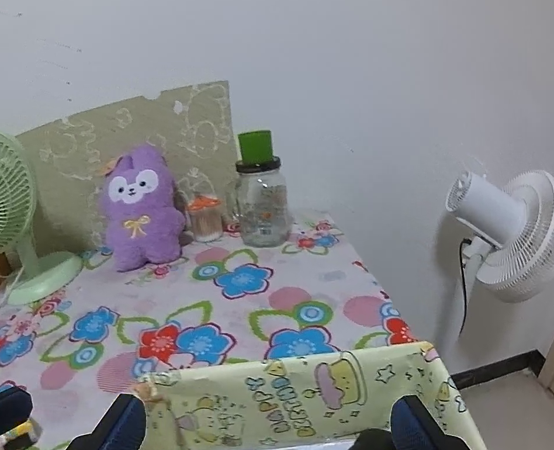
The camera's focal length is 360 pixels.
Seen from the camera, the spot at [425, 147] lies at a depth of 73.6 centimeters.
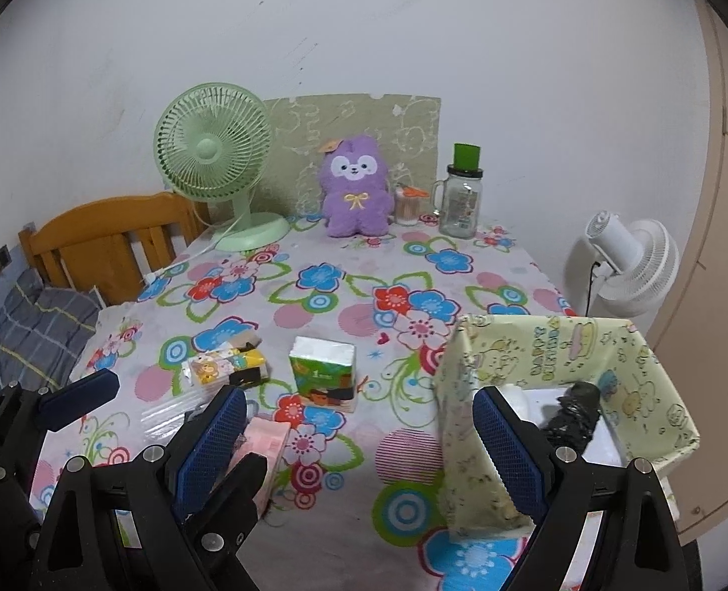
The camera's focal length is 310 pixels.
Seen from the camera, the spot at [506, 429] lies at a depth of 8.3 centimeters.
